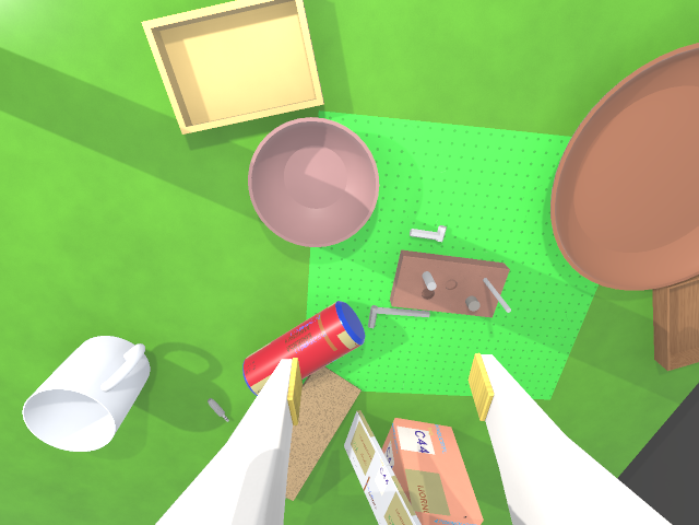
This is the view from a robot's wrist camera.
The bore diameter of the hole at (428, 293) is 14 mm.
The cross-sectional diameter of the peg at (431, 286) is 9 mm.
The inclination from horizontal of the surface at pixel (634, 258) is 24°.
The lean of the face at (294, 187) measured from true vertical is 89°.
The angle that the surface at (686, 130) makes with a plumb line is 90°.
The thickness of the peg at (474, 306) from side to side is 13 mm.
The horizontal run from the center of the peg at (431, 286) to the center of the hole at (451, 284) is 30 mm.
